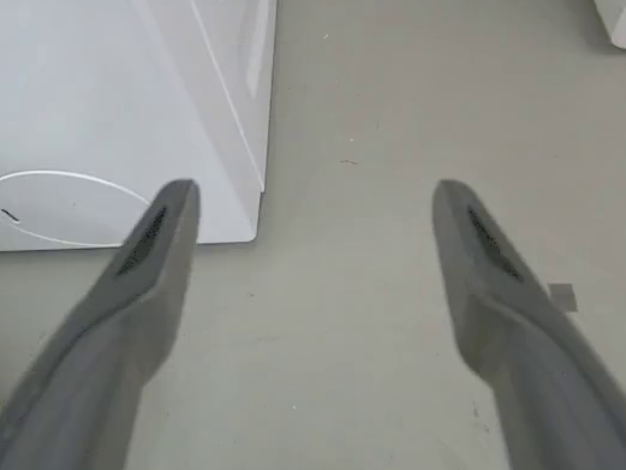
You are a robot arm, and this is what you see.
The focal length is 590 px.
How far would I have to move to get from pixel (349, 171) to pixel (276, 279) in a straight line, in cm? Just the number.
11.2
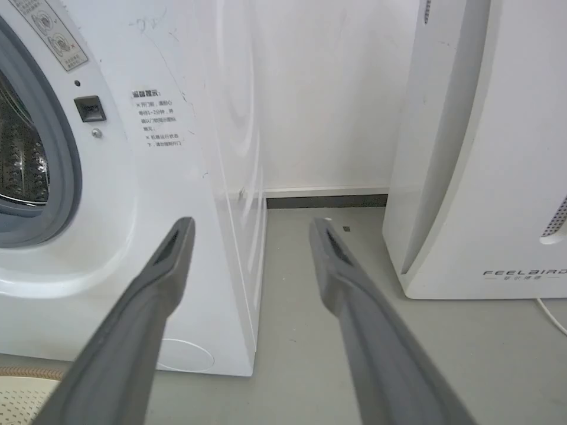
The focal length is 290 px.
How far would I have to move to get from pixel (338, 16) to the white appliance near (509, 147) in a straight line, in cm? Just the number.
42.2
